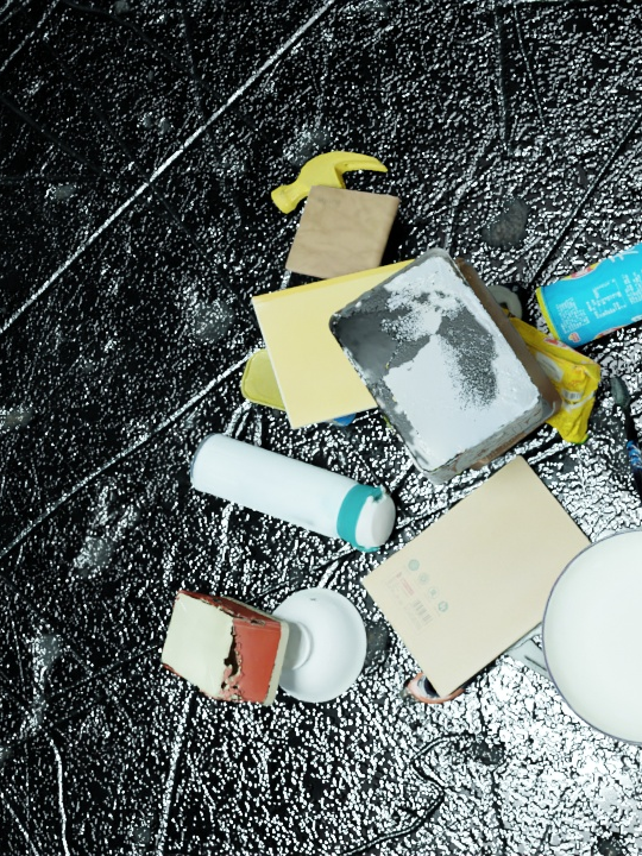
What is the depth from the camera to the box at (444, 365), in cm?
102.9
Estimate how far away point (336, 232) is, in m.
1.161
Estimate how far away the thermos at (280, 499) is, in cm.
115.2
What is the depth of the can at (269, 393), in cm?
115.6
